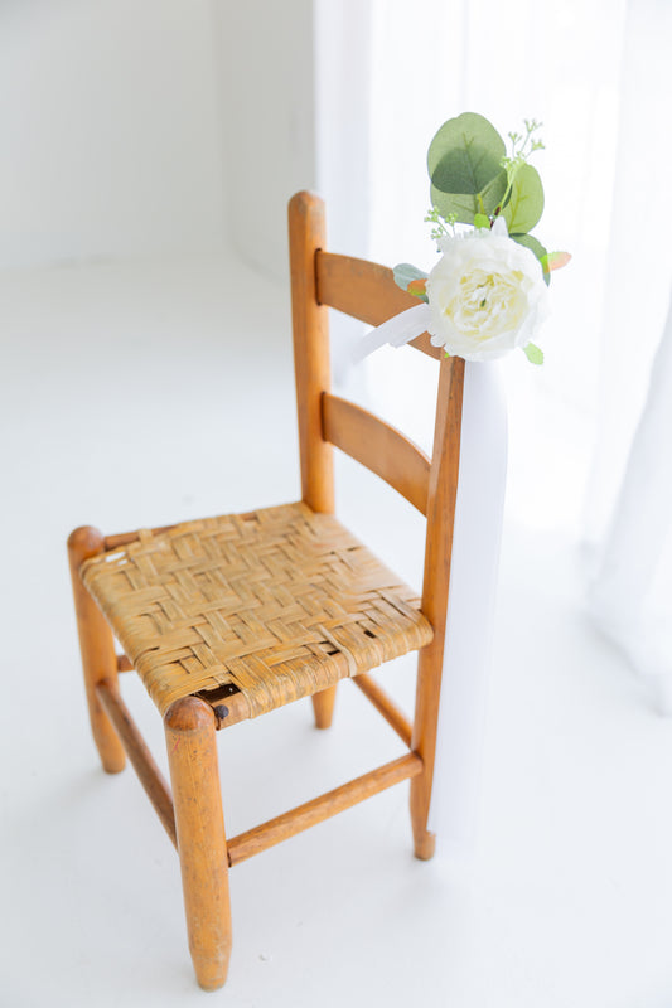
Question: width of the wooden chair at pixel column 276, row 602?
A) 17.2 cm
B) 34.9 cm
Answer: B)

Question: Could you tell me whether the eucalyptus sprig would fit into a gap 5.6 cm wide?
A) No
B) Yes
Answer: A)

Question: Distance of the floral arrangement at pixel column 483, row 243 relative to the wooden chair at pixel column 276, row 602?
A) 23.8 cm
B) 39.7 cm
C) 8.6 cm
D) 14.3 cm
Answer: B)

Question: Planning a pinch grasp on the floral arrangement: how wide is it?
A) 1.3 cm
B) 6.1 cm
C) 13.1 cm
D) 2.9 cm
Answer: C)

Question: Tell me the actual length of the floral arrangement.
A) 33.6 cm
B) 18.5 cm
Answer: B)

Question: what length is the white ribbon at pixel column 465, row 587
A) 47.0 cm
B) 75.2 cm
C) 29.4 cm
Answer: A)

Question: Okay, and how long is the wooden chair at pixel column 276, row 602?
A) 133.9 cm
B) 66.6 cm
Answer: B)

